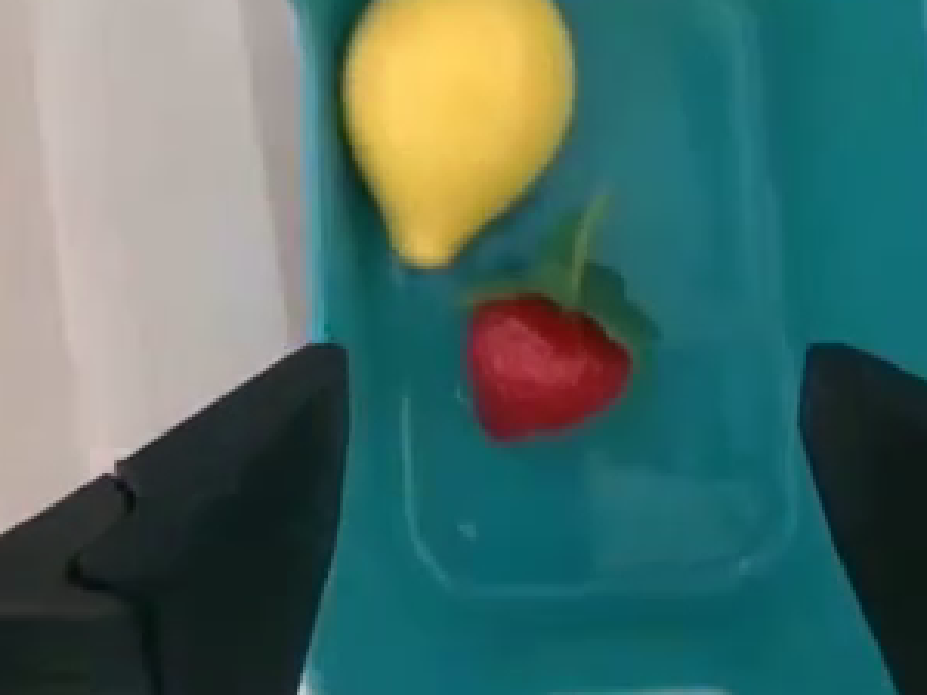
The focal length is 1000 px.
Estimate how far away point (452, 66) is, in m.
0.174
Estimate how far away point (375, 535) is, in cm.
19.1
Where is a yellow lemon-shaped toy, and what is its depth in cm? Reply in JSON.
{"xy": [461, 54], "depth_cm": 17.4}
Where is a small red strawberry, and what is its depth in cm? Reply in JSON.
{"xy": [557, 335], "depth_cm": 18.1}
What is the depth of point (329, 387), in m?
0.097
